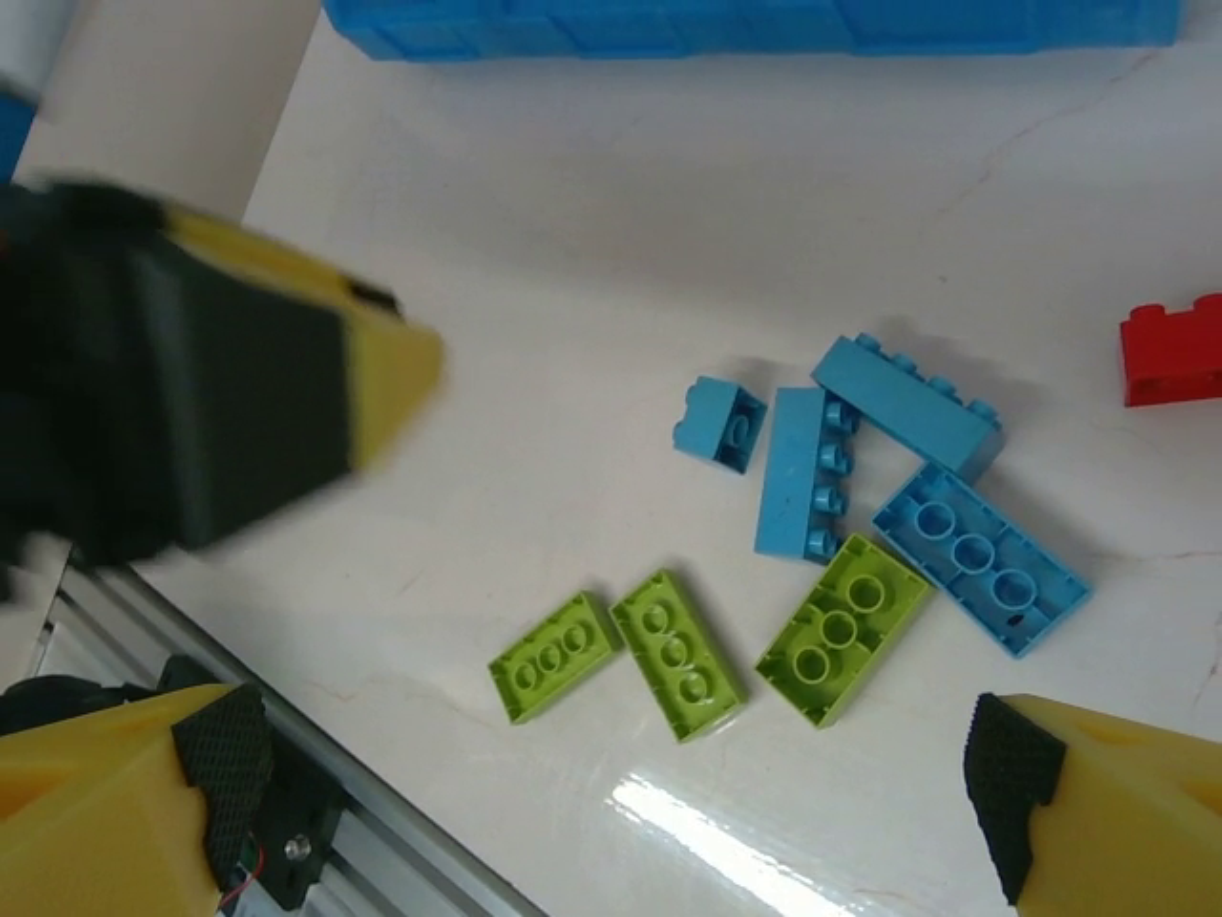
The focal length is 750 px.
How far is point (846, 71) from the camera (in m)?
0.333
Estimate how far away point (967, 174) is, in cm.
29.5
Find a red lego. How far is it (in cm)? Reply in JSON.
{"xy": [1173, 352], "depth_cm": 21.9}
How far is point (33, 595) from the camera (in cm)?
63.4
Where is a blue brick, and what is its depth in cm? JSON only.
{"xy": [940, 524], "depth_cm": 25.8}
